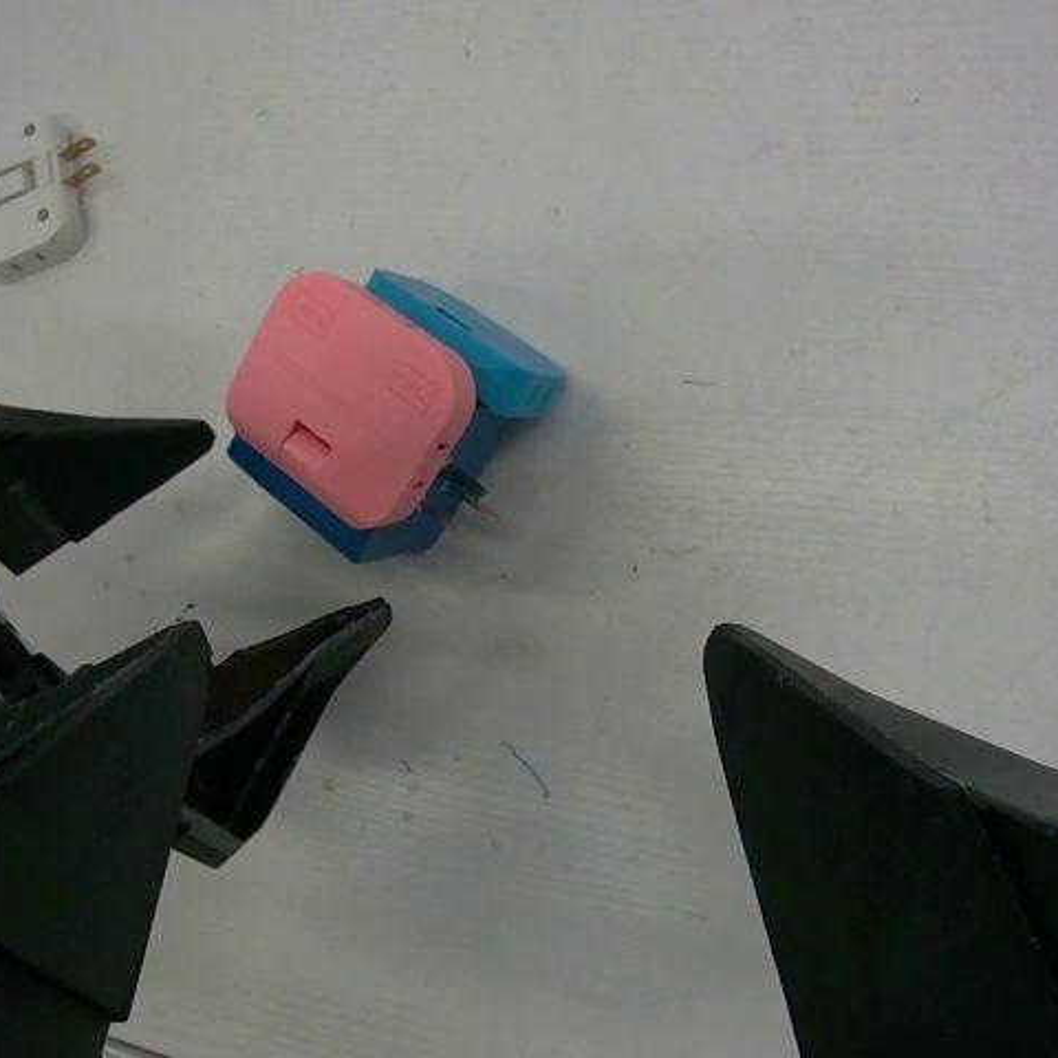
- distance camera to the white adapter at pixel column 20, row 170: 0.36 metres
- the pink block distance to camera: 0.24 metres
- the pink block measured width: 0.07 metres
